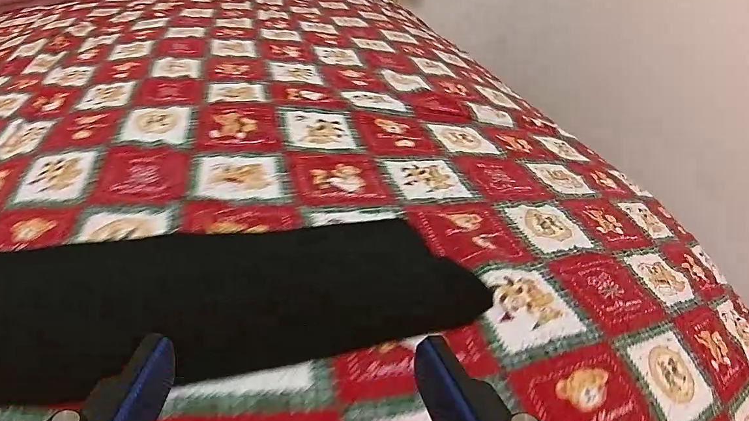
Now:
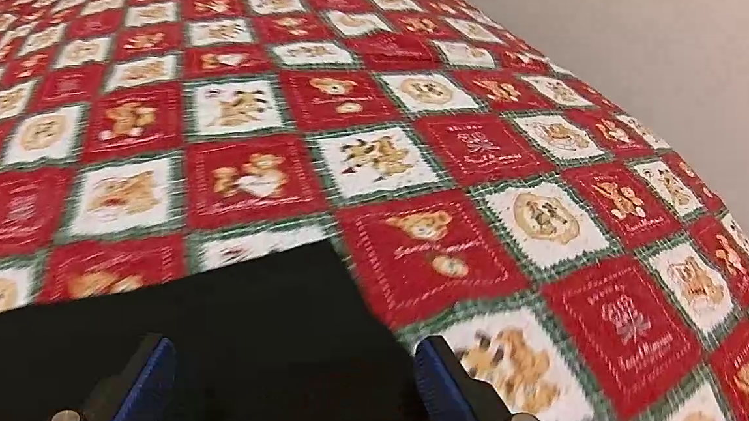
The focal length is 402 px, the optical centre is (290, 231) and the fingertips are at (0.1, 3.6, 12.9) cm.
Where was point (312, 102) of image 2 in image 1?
[377, 136]
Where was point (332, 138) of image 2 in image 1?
[394, 161]
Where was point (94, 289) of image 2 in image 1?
[231, 230]
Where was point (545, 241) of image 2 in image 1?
[547, 238]
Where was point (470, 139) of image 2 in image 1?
[493, 174]
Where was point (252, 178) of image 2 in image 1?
[339, 179]
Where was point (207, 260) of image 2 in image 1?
[317, 221]
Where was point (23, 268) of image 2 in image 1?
[155, 213]
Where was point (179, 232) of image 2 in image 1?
[291, 205]
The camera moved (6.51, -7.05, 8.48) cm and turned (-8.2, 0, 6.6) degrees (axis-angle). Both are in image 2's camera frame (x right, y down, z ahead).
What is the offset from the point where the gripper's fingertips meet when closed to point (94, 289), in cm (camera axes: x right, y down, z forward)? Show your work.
In image 1: (231, 230)
Lens distortion: too large to triangulate
Depth ≈ 21.1 cm
Right of the camera ≈ -11.3 cm
Down from the camera ≈ 3.4 cm
Offset = (right, down, depth) - fingertips = (-11.3, 3.4, 21.1) - (0.1, 3.6, 12.9) = (-11.4, -0.2, 8.2) cm
Between the fingers? no
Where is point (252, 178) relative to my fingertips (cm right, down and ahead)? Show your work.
In image 1: (339, 179)
Lens distortion: small
Without the rotation = (339, 179) rotated by (8.2, 0, -6.6) degrees = (331, 114)
Disparity in x = 331 - 252 = 79 px
Pixels from centre = 331 - 290 = 41 px
Depth = (focal length · move right - pixels from centre · move ahead) / disparity = (402 · 6.51 - 41 · 8.48) / 79 = (2617.02 - 347.68) / 79 = 2269.34 / 79 = 28.7 cm
Right of the camera = (x - centre x) · depth / focal length = (252 - 290) · 28.7 / 402 = -2.7 cm
Down from the camera = (y - centre y) · depth / focal length = (178 - 231) · 28.7 / 402 = -3.8 cm
Offset = (right, down, depth) - fingertips = (-2.7, -3.8, 28.7) - (0.1, 3.6, 12.9) = (-2.8, -7.4, 15.8) cm
Between the fingers? no
